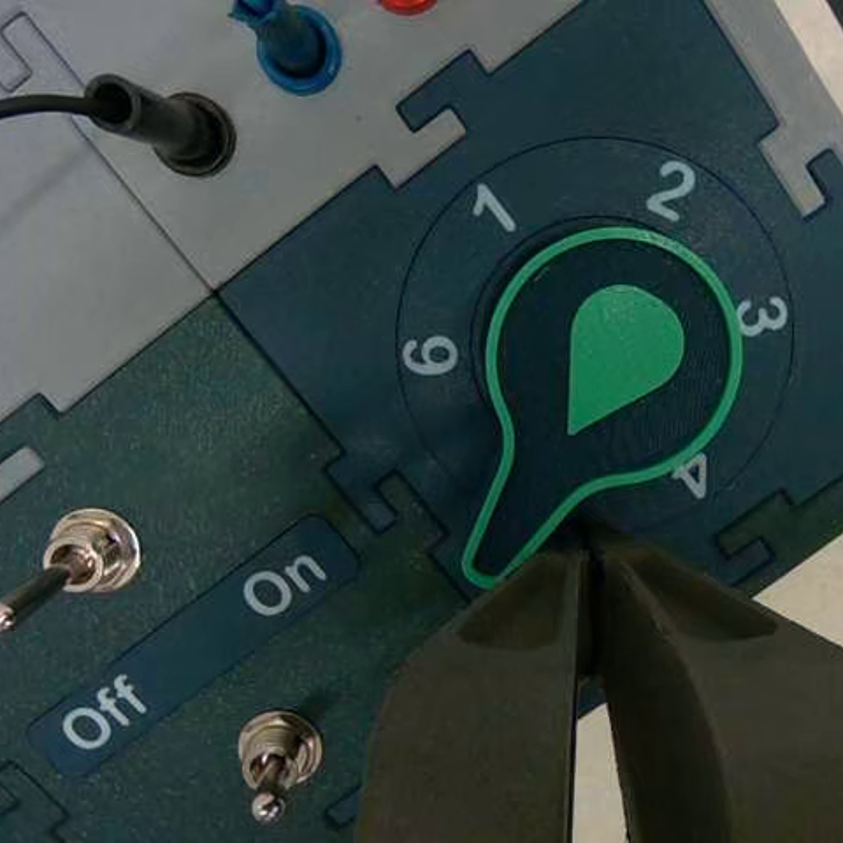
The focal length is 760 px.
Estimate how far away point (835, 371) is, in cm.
14.5
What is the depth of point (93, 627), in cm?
14.7
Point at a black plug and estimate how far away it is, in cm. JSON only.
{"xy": [169, 123], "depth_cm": 11.2}
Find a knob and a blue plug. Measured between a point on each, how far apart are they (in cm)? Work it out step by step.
Knob: at (613, 360), depth: about 12.0 cm
Blue plug: at (290, 43), depth: about 11.8 cm
Offset across the image: about 7.1 cm
Depth offset = 12.0 - 11.8 = 0.2 cm
Total distance = sqrt(offset across the image^2 + depth offset^2) = sqrt(7.1^2 + 0.2^2) = 7.1 cm
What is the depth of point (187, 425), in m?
0.14
